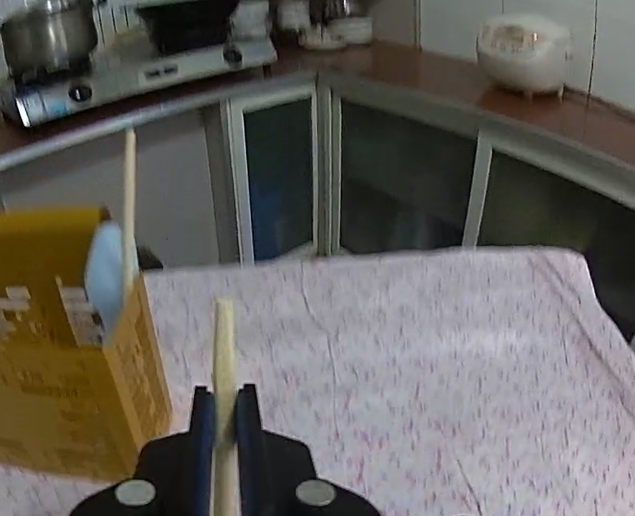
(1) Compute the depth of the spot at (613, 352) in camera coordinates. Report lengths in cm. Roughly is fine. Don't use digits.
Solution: Thirty-nine centimetres
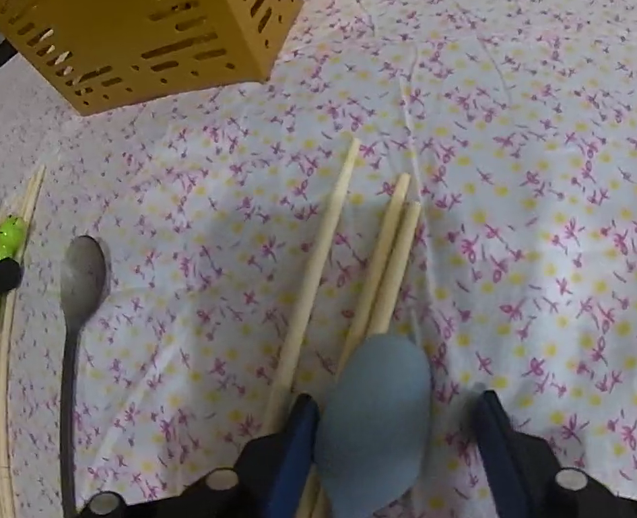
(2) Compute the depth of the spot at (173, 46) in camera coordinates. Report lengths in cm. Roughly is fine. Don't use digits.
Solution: Eighteen centimetres
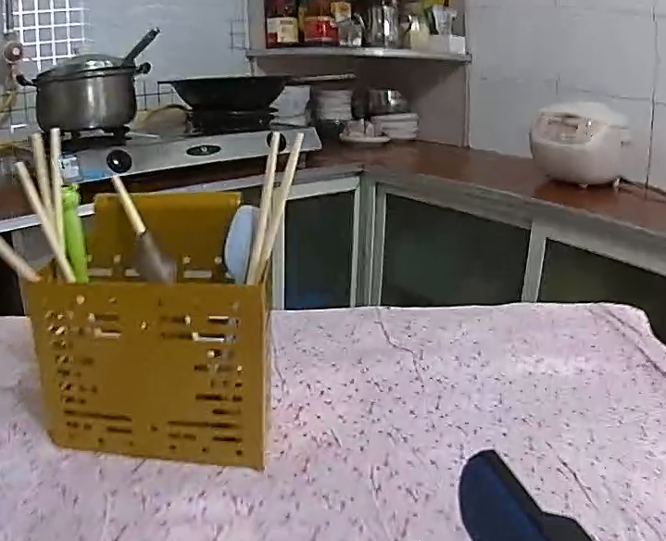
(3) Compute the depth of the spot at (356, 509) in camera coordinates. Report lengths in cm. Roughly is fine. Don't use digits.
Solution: Thirty-three centimetres
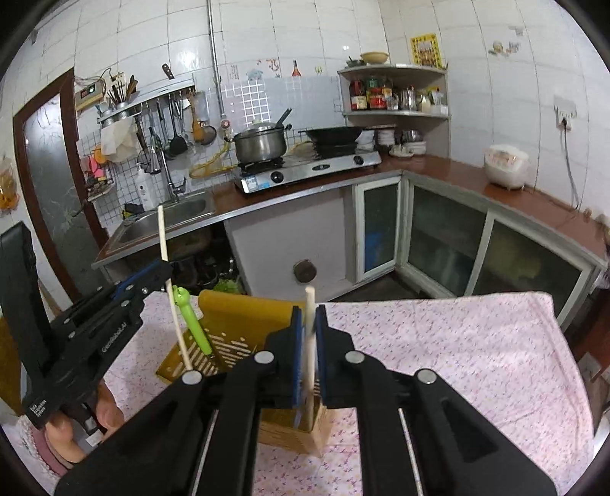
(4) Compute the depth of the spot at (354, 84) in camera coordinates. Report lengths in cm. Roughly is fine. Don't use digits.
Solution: One hundred twenty-nine centimetres
